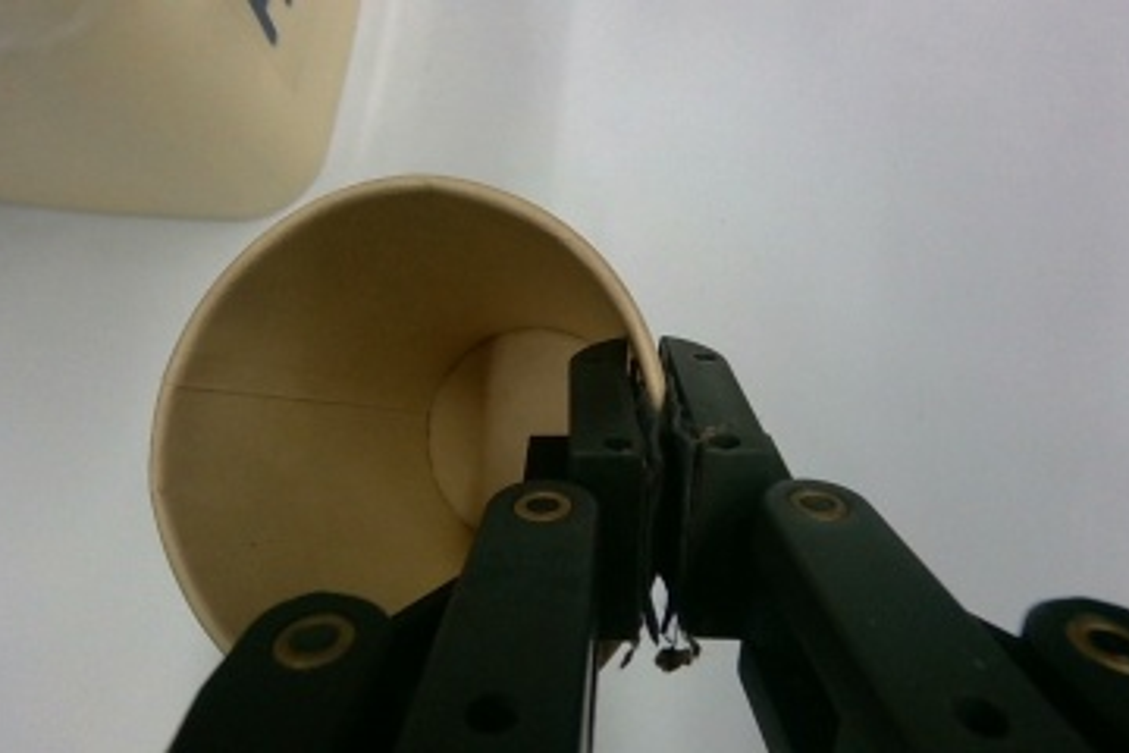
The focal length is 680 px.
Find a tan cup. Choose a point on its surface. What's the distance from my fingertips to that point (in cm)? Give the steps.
Where the fingertips would meet: at (635, 422), depth ≈ 11.4 cm
Tan cup: at (393, 321), depth ≈ 16.2 cm
Forward = object depth − fingertip depth = 16.2 − 11.4 = 4.8 cm
Right of the fingertips ≈ -5.3 cm
Down from the fingertips ≈ -2.1 cm
Distance = √(forward² + right² + down²) = √(4.8² + (-5.3)² + (-2.1)²) = 7.5 cm
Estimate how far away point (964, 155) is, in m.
0.200
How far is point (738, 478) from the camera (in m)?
0.080
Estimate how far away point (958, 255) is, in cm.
19.5
